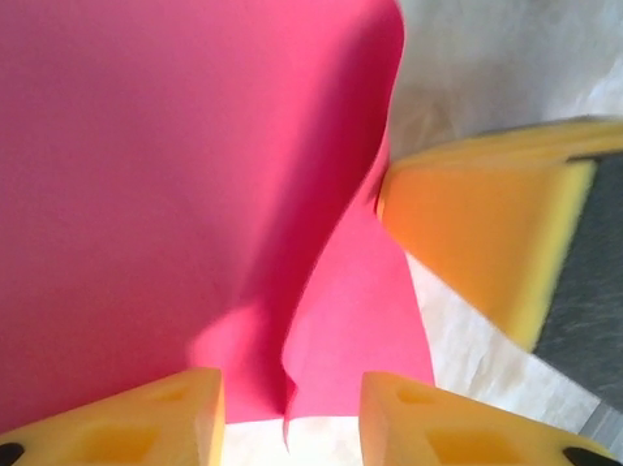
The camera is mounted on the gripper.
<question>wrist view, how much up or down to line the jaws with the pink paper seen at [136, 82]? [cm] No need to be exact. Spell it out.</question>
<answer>six centimetres up</answer>
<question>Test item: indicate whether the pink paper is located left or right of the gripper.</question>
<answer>left</answer>
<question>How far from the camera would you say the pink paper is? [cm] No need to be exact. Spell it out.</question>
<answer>eight centimetres</answer>
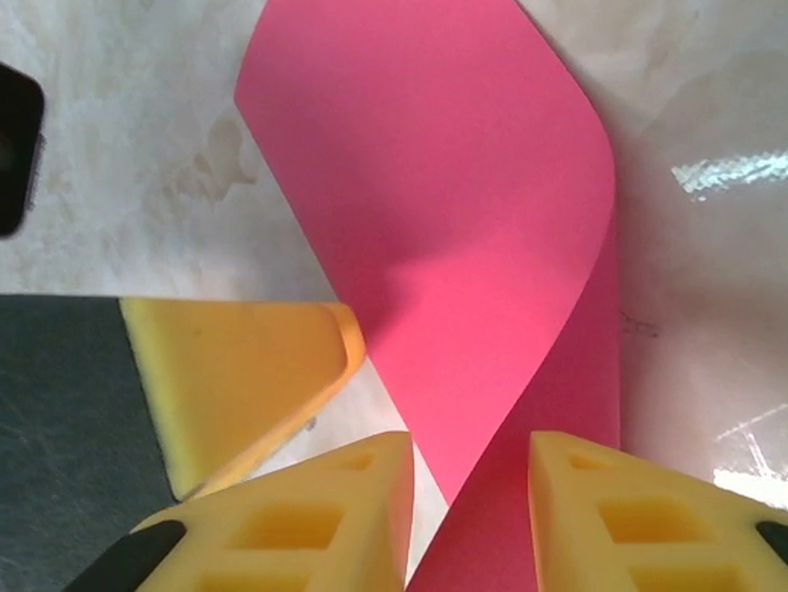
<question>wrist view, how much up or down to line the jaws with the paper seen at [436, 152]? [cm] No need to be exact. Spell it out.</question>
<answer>three centimetres up</answer>
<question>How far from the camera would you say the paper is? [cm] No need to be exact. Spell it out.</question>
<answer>fourteen centimetres</answer>
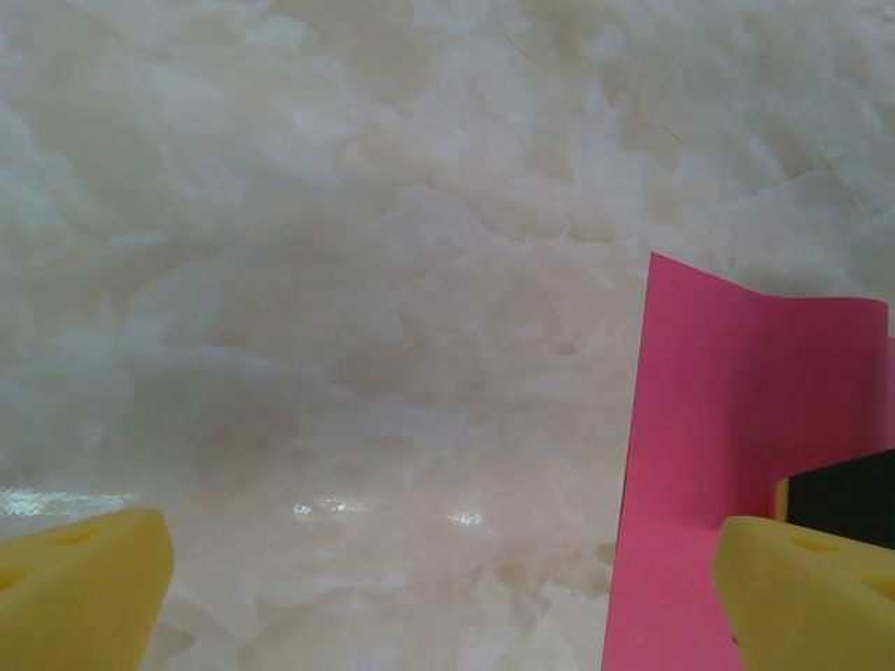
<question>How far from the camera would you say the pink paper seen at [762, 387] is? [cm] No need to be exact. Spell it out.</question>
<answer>twenty-two centimetres</answer>
